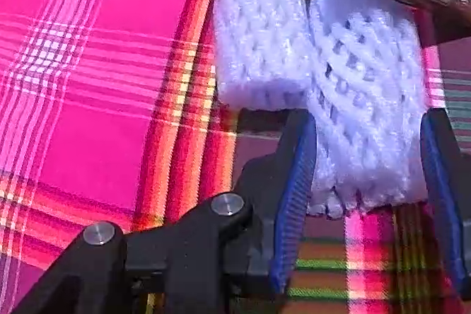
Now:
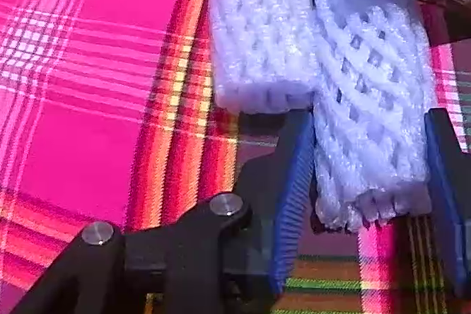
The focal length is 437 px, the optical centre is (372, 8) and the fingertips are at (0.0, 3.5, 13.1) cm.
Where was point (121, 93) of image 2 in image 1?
[133, 94]
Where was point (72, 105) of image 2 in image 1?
[88, 105]
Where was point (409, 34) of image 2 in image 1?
[391, 36]
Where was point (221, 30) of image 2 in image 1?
[223, 34]
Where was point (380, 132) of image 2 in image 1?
[368, 127]
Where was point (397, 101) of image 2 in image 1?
[375, 99]
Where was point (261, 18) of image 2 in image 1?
[259, 24]
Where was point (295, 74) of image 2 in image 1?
[290, 74]
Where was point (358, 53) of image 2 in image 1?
[338, 57]
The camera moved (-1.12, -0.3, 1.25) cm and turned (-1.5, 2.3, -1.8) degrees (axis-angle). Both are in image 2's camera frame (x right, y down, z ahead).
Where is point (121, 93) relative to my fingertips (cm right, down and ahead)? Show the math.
In image 1: (133, 94)
Lens distortion: large, but it has little effect on this depth
Corrected for the turn = (133, 94) rotated by (1.5, -2.3, 1.8) degrees = (108, 76)
Parallax in y = 76 - 93 = -17 px
Pixels from centre = 76 - 8 = 68 px
Depth = (focal length × move down - pixels from centre × move ahead) / parallax = (437 × (-0.3) - 68 × 1.25) / (-17) = (-131.1 - 85) / (-17) = -216.1 / (-17) = 12.7 cm
Right of the camera ≈ -8.4 cm
Down from the camera ≈ 2.9 cm
From the fingertips = (right, down, depth) - fingertips = (-8.4, 2.9, 12.7) - (0.0, 3.5, 13.1) = (-8.4, -0.6, -0.4) cm
Would closing now pinch that exact spot? no
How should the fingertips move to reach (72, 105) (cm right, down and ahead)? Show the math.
In image 1: (88, 105)
Lens distortion: large, but it has little effect on this depth
Corrected for the turn = (88, 105) rotated by (1.5, -2.3, 1.8) degrees = (61, 86)
Parallax in y = 86 - 105 = -19 px
Pixels from centre = 86 - 8 = 78 px
Depth = (focal length × move down - pixels from centre × move ahead) / parallax = (437 × (-0.3) - 78 × 1.25) / (-19) = (-131.1 - 97.5) / (-19) = -228.6 / (-19) = 12.0 cm
Right of the camera ≈ -10.2 cm
Down from the camera ≈ 3.3 cm
From the fingertips = (right, down, depth) - fingertips = (-10.2, 3.3, 12.0) - (0.0, 3.5, 13.1) = (-10.2, -0.2, -1.1) cm
Would closing now pinch that exact spot? no
